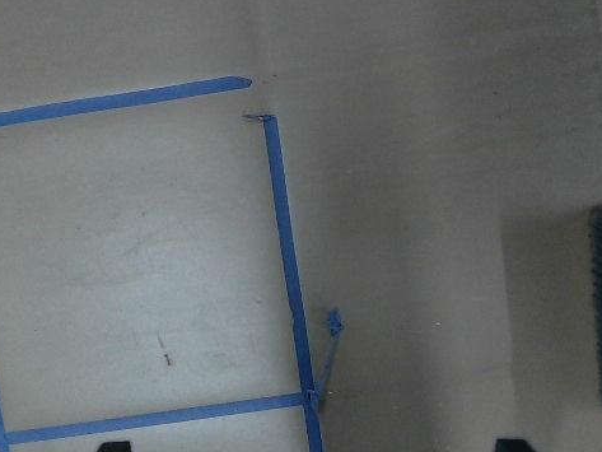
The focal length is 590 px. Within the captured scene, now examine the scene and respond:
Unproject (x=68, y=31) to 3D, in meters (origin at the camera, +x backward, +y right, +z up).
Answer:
(-0.417, -0.166, 0.139)

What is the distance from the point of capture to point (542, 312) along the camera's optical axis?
0.45 m

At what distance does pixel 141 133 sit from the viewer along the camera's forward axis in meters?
0.42

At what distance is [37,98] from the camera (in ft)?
1.38

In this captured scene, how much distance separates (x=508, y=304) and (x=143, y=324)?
27.2 centimetres

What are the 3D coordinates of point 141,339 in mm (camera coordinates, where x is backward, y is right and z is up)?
(-438, -120, -86)

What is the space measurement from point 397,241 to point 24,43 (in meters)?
0.30

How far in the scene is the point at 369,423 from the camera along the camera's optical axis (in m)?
0.45

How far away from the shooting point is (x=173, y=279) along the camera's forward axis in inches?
17.12

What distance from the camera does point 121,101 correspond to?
1.386 feet

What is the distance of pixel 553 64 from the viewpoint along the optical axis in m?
0.43

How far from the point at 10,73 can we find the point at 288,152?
8.19 inches

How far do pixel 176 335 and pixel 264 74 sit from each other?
0.665 feet

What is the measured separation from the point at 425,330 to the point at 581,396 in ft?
0.42

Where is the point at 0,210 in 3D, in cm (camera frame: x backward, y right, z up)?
(-42.7, -22.2, 1.1)

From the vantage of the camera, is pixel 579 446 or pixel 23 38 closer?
pixel 23 38

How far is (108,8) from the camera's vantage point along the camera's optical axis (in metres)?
0.42

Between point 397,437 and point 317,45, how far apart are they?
0.30 meters

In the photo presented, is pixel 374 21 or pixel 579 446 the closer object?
pixel 374 21

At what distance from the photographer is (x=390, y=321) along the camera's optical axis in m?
0.44
